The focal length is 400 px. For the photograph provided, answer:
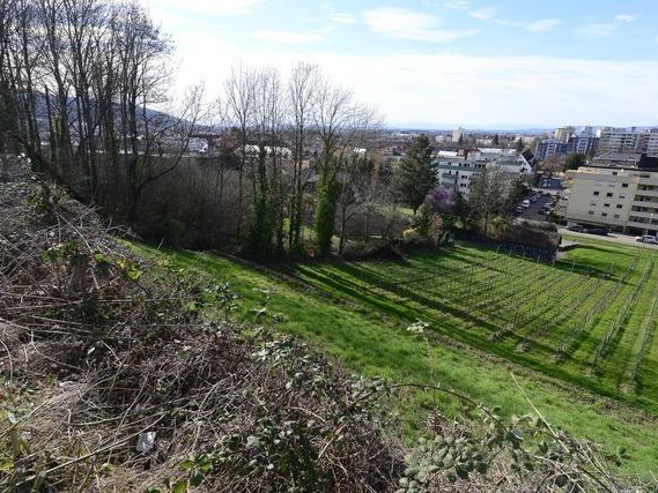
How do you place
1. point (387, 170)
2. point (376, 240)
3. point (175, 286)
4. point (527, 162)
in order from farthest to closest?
point (527, 162) > point (387, 170) > point (376, 240) > point (175, 286)

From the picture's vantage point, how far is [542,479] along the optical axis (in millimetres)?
2031

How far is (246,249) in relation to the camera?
18929 mm

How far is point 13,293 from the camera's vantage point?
11.7 feet

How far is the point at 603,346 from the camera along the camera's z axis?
1526cm

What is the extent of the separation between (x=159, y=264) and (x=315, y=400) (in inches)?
105

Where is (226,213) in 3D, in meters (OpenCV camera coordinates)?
(-4.88, -1.59, 18.79)

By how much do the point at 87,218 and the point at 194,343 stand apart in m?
3.24

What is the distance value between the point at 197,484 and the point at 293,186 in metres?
20.3

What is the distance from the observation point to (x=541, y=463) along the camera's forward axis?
2126mm

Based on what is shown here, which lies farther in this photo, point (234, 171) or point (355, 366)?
point (234, 171)

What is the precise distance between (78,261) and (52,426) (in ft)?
4.95

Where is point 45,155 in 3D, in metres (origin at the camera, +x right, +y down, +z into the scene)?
(-10.71, -3.45, 14.82)

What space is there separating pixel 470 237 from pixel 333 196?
681 inches

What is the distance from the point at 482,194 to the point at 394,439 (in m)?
33.8

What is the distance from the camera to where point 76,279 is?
3566mm

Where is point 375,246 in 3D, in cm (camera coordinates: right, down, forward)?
(286, 0, 2495)

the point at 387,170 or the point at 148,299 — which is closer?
the point at 148,299

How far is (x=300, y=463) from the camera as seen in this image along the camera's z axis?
7.33ft

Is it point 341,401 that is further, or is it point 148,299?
point 148,299

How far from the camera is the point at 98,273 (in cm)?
354

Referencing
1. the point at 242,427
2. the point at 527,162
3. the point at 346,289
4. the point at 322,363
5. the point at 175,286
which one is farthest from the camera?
the point at 527,162

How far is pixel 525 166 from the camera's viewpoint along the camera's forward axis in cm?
6462
